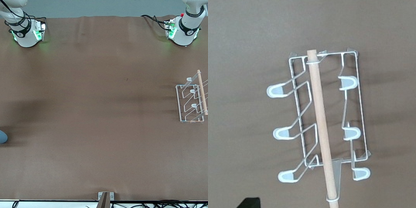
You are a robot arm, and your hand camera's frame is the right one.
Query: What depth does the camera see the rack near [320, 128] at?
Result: 0.446 metres
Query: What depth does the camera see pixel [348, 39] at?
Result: 0.587 metres
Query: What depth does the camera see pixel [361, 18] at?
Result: 0.575 metres
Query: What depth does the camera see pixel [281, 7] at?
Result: 0.592 metres
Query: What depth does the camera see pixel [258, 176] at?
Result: 0.673 metres
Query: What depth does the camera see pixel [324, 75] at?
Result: 0.607 metres
